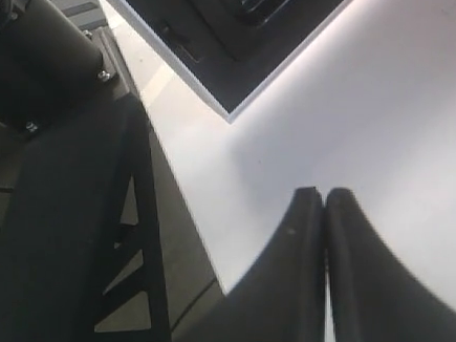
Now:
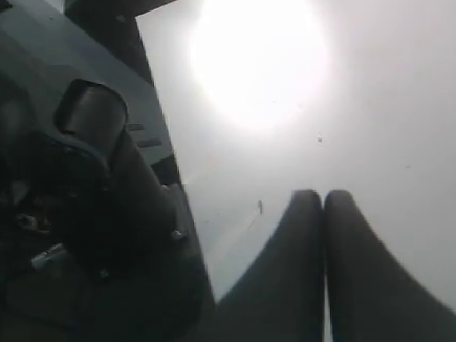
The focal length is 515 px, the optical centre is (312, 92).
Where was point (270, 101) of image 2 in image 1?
out of view
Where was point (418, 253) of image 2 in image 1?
[366, 44]
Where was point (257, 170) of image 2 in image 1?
hidden
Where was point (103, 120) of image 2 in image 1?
out of view
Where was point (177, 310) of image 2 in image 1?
[115, 147]
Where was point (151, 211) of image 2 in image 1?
[66, 53]
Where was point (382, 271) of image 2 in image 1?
on the gripper
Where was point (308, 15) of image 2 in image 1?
out of view
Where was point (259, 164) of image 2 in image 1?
out of view
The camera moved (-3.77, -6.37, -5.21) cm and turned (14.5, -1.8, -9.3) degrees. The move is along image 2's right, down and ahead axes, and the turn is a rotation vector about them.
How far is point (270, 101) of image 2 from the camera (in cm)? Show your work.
Same point in image 1: out of view, so can't triangulate
Depth ≈ 66.7 cm
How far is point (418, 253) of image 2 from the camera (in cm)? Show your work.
Same point in image 1: (366, 44)
Lens distortion: small
Corrected for the turn = (366, 44) rotated by (-14.5, 1.8, 9.3) degrees = (380, 186)
Disparity in y = 186 - 253 = -67 px
Pixels from centre = 186 - 92 = 94 px
Depth = (focal length × move down - pixels from centre × move ahead) / disparity = (515 × (-6.37) - 94 × (-5.21)) / (-67) = (-3280.55 - (-489.74)) / (-67) = -2790.81 / (-67) = 41.7 cm
